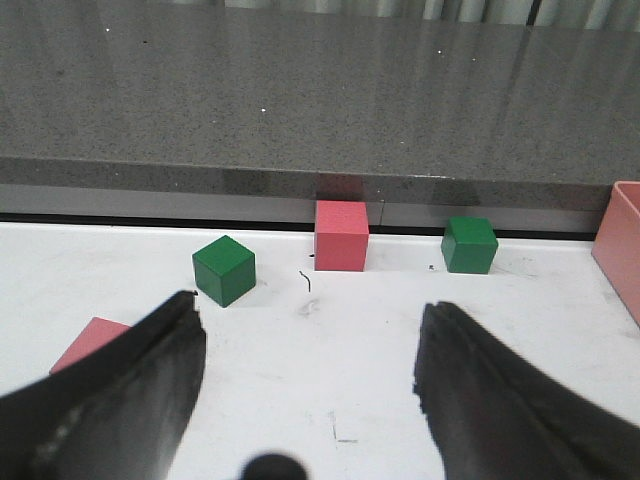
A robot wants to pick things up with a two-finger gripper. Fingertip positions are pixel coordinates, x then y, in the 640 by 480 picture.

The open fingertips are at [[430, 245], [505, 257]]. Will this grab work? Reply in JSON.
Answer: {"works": true}

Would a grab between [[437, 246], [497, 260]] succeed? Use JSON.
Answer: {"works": true}

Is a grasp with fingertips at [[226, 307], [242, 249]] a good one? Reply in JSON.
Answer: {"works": true}

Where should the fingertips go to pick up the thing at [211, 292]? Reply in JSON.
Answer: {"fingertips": [[193, 288], [259, 267]]}

